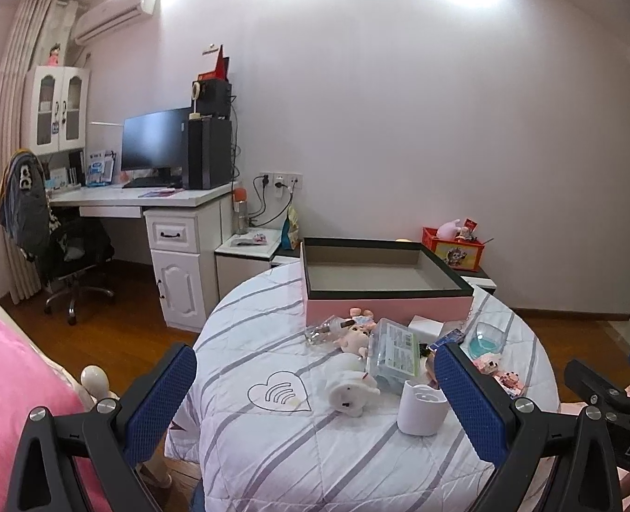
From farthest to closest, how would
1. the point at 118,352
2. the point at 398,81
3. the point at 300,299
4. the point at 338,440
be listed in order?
1. the point at 398,81
2. the point at 118,352
3. the point at 300,299
4. the point at 338,440

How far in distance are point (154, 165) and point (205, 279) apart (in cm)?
81.8

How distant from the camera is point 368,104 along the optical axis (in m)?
1.410

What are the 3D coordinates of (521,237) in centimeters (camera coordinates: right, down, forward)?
(135.9, -12.8, 153.4)

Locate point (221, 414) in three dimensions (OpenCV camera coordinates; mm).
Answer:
(-97, 165, 256)

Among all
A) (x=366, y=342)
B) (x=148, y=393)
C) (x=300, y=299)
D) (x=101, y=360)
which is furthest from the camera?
(x=101, y=360)

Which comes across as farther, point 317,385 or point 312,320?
point 312,320

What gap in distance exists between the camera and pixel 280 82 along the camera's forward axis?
141.3 centimetres

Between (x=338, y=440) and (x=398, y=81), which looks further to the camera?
(x=398, y=81)

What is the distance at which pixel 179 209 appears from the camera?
1169 mm

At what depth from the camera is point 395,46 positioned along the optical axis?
1.262 metres

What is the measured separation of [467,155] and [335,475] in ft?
5.568

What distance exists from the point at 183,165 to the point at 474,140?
5.297ft

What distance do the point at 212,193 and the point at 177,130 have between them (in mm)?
547

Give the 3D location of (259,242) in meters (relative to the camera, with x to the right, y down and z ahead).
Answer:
(-0.290, -0.073, 1.486)

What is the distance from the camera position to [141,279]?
187.9 cm

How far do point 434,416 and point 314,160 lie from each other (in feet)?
4.936

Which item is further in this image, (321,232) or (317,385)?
(321,232)

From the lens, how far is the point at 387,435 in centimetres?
23.9

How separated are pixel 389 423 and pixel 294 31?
181.6 centimetres

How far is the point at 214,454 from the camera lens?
0.747 ft

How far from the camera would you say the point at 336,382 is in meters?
0.261

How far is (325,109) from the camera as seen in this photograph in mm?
1447
